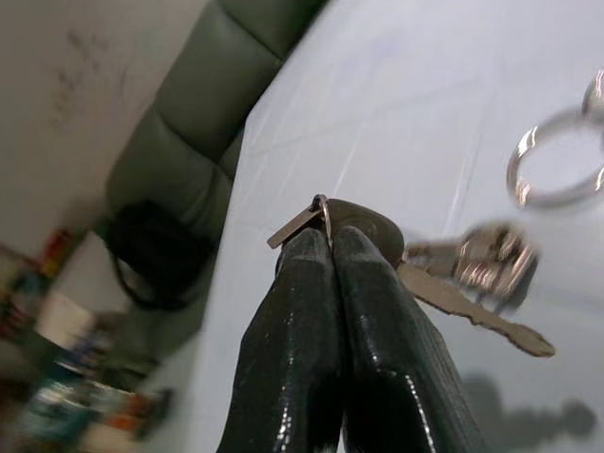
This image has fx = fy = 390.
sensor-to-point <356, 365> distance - 5.9 centimeters.
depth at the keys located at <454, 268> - 14.4 centimeters.
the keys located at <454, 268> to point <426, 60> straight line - 19.2 centimeters.
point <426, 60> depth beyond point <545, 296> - 15.7 centimeters.
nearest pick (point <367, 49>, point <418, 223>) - Point <418, 223>.
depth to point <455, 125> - 20.6 centimeters.
